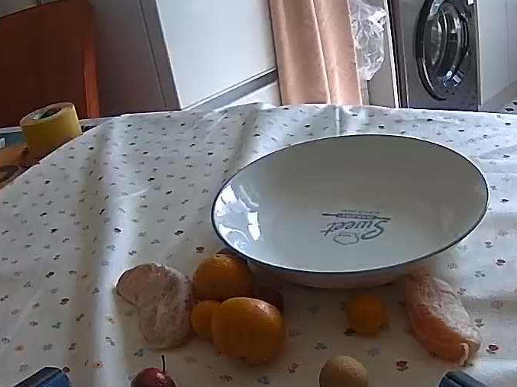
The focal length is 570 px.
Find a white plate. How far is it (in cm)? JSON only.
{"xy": [342, 210], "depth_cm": 46.8}
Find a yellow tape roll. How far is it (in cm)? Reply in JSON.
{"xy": [50, 127], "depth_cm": 72.8}
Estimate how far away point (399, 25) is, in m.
1.748
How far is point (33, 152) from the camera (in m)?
0.746
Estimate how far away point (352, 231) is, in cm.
44.1
